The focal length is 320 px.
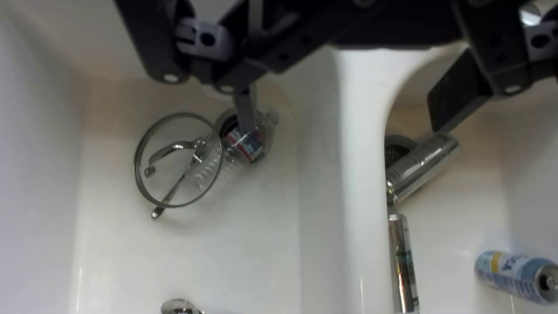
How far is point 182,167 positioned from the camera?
0.998 ft

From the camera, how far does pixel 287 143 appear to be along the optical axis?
30.7 cm

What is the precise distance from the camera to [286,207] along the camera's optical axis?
30.1 centimetres

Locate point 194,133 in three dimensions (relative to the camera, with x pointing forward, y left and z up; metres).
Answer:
(0.308, 0.083, 0.024)

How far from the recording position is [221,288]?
0.959 ft

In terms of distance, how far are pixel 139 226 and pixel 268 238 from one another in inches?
4.76

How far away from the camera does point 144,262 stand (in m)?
0.295

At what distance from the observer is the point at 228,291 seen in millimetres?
292

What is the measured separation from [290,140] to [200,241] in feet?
0.417

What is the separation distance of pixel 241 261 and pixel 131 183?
0.128 metres

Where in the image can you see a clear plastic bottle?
[248,143]

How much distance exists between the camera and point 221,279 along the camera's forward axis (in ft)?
0.963

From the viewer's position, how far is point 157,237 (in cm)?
29.8

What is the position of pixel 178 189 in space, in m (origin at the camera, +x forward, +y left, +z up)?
(0.302, 0.097, -0.029)

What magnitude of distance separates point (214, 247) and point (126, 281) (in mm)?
85
